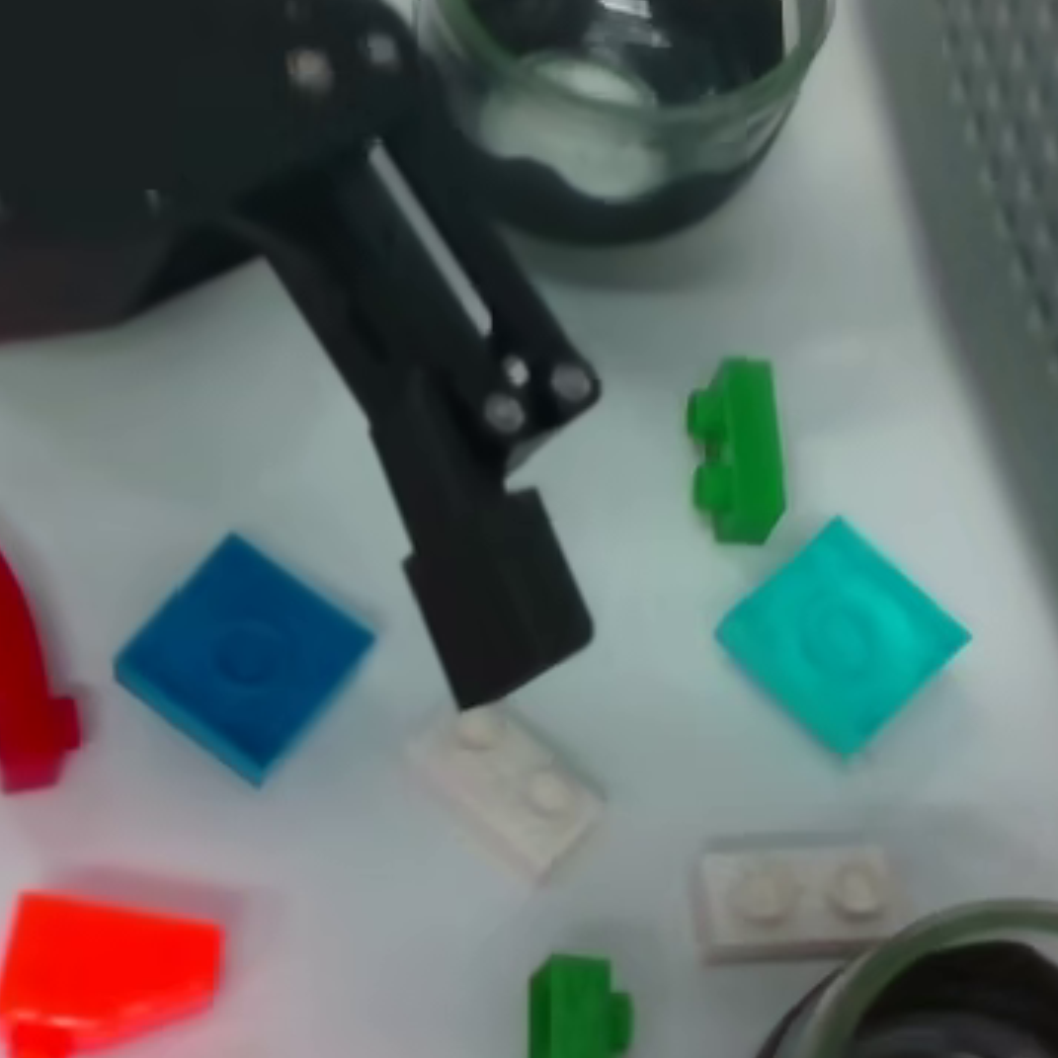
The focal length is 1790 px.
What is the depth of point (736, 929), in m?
0.296
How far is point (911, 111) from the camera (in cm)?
36.0
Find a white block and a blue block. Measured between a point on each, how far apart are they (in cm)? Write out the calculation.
White block: at (502, 789), depth ≈ 30.5 cm
Blue block: at (244, 653), depth ≈ 30.0 cm
Gap in the image plane ≈ 4.9 cm
Depth gap = 30.5 − 30.0 = 0.5 cm
Total distance = √(gap in the image plane² + depth gap²) = √(4.9² + 0.5²) = 4.9 cm
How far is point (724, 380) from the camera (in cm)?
33.3
